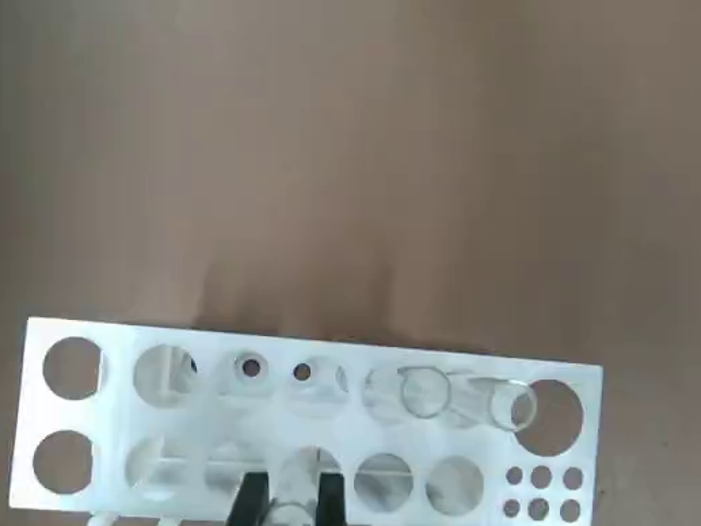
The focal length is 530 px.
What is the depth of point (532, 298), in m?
0.302
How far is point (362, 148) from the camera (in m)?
0.295
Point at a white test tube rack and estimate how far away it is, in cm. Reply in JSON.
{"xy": [355, 468], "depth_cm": 19.5}
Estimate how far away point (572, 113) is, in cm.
30.8
